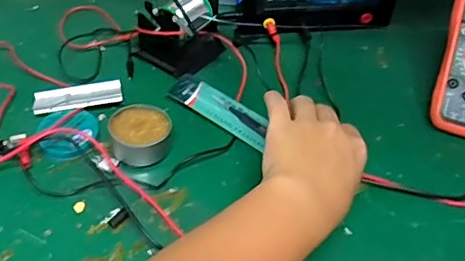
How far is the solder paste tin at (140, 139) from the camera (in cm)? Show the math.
Edges: (107, 132), (172, 132)
Real size ≈ 6.7 cm
Size in pixels = 172 - 107 = 65 px
Focal length ≈ 530 px
Depth = focal length · real size / size in pixels = 530 · 6.7 / 65 = 54.6 cm
